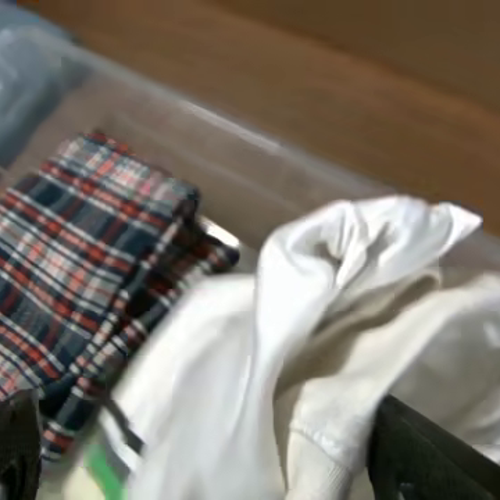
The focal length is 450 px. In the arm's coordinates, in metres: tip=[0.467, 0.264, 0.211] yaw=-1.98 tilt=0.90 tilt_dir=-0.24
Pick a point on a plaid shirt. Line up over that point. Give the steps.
Plaid shirt: at (32, 313)
Spot straight below the gripper: (282, 450)
Error right in the image ≈ -0.146 m
Error up in the image ≈ 0.075 m
Image right, in the arm's axes = (cos(yaw), sin(yaw)) = (cos(-1.98), sin(-1.98)) = (-0.398, -0.917)
Image up, in the arm's axes = (-sin(yaw), cos(yaw)) = (0.917, -0.398)
Move = error right · image right + error up · image up = -0.146 · (-0.398, -0.917) + 0.075 · (0.917, -0.398) = (0.127, 0.104) m
Target = tip + move = (0.467, 0.264) + (0.127, 0.104) = (0.594, 0.368) m
Length of the move = √(0.127² + 0.104²) = 0.164 m
Lined up before moving (within 0.02 m)? 0.164 ≥ 0.02, so no
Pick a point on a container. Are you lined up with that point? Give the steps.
Container: at (36, 92)
Spot straight below the gripper: (282, 450)
Error right in the image ≈ -0.167 m
Error up in the image ≈ 0.248 m
Image right, in the arm's axes = (cos(yaw), sin(yaw)) = (cos(-1.98), sin(-1.98)) = (-0.398, -0.917)
Image up, in the arm's axes = (-sin(yaw), cos(yaw)) = (0.917, -0.398)
Move = error right · image right + error up · image up = -0.167 · (-0.398, -0.917) + 0.248 · (0.917, -0.398) = (0.294, 0.054) m
Target = tip + move = (0.467, 0.264) + (0.294, 0.054) = (0.761, 0.318) m
Length of the move = √(0.294² + 0.054²) = 0.299 m
Lined up (within 0.02 m)? 0.299 ≥ 0.02, so no
